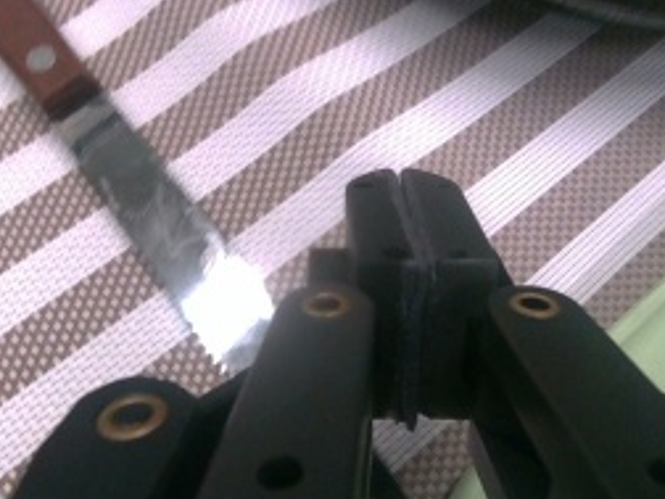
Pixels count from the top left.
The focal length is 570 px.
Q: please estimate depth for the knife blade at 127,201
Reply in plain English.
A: By my estimate, the knife blade at 127,201 is 0.122 meters from the camera.
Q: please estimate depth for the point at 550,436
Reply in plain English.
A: By my estimate, the point at 550,436 is 0.060 meters from the camera.
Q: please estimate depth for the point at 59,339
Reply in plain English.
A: By my estimate, the point at 59,339 is 0.112 meters from the camera.
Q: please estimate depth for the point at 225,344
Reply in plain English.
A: By my estimate, the point at 225,344 is 0.112 meters from the camera.
